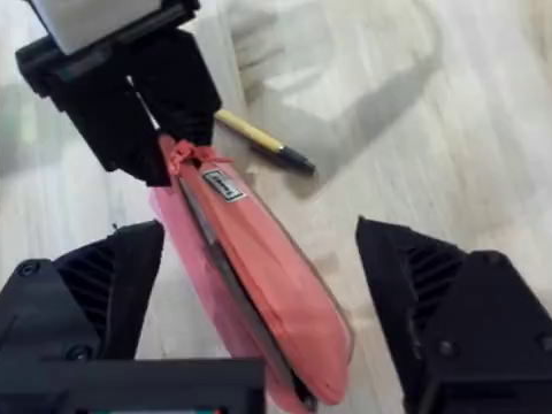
the depth at pixel (44,231)? Answer in metres. Leave out the unit.
=> 0.416
Range to pixel (497,122)? Answer in metres. Leave out the unit.
=> 0.319
Kindly provide the distance between pixel (8,360) and pixel (44,231). Answer in metres. Leave out the unit.
=> 0.352
Please compute the straight-line distance between pixel (382,217) and pixel (497,122). Answer in metres. Leave out the unit.
=> 0.110
How far is pixel (527,67) from where the picture was taken? Answer in metres. Leave out the unit.
=> 0.319
Which one is closer to the lens, pixel (382,217) or pixel (1,161), in this image?
=> pixel (382,217)
